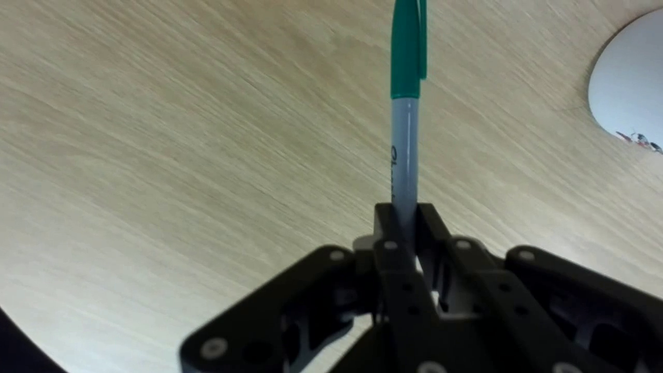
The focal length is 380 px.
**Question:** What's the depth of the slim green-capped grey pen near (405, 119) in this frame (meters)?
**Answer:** About 0.159 metres.

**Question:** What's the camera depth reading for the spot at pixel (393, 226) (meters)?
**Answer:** 0.144 metres.

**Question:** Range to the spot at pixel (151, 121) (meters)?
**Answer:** It's 0.305 metres away.

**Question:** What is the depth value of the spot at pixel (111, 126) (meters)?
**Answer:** 0.307 metres or so.

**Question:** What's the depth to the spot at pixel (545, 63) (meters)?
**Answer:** Depth: 0.286 metres.

